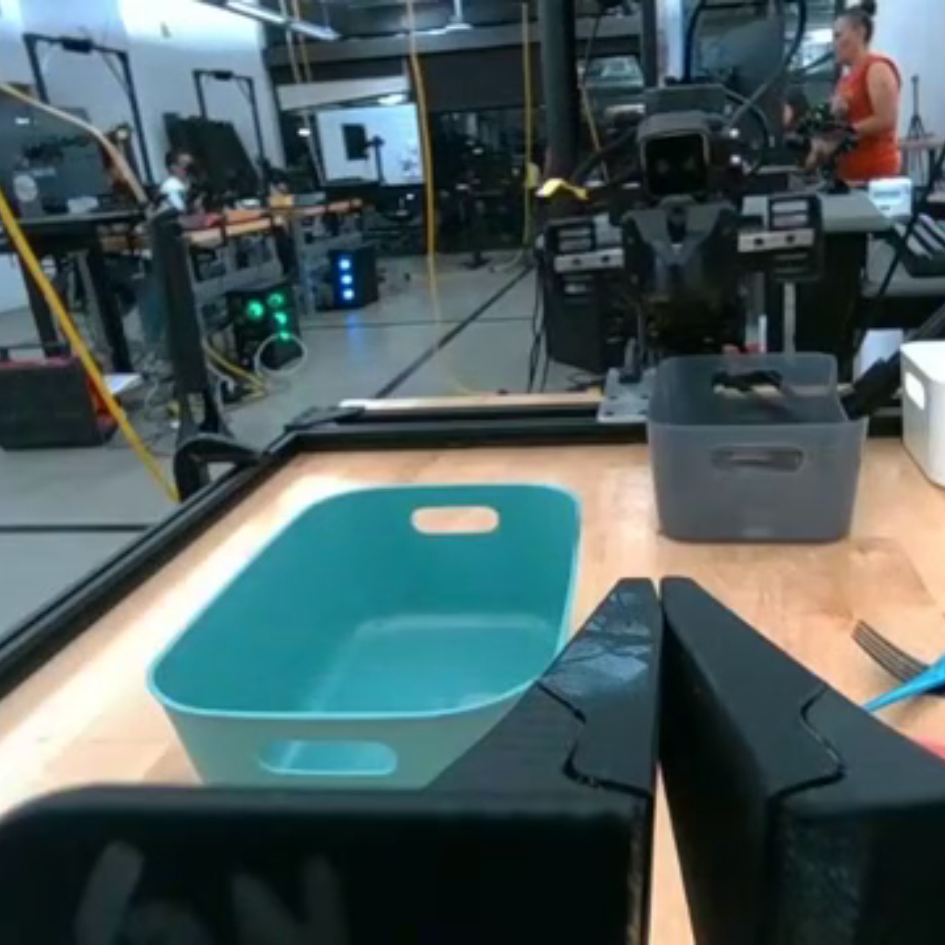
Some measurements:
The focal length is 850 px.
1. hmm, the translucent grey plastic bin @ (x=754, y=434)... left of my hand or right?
right
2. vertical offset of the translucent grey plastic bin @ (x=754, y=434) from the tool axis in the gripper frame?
97 mm down
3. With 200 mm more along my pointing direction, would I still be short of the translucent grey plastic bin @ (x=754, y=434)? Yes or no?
Yes
